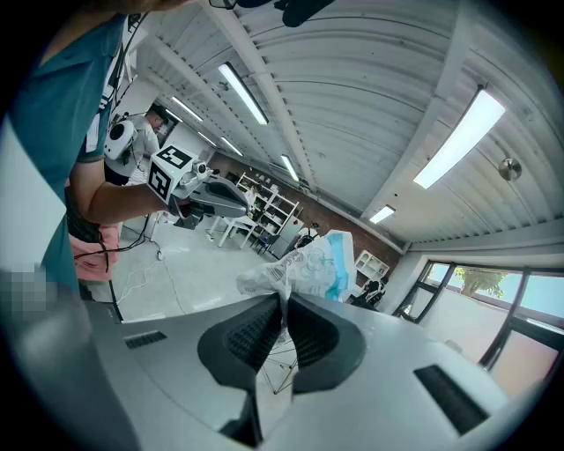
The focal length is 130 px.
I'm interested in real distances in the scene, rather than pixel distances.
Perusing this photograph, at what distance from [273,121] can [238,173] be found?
444.1cm

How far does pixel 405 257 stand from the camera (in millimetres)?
3977

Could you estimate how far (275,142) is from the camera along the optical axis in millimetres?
4001

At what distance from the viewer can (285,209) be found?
593.3 cm

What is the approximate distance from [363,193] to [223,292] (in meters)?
4.291

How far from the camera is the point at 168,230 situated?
2410 millimetres

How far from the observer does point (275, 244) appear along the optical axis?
5.554 metres

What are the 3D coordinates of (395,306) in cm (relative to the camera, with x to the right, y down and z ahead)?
(354.9, 255.7, 317.1)

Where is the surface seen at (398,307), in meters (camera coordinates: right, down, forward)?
(3.618, 2.554, 3.071)

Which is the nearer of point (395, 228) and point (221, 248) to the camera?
point (221, 248)

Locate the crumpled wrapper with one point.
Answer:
(301, 272)

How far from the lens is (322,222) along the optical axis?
568.7cm

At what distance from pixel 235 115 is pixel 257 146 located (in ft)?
5.640

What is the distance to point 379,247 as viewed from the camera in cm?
475.3

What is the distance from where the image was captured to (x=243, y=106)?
2.817 metres

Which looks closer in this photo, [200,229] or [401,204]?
[401,204]

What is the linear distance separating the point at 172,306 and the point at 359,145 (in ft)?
12.678
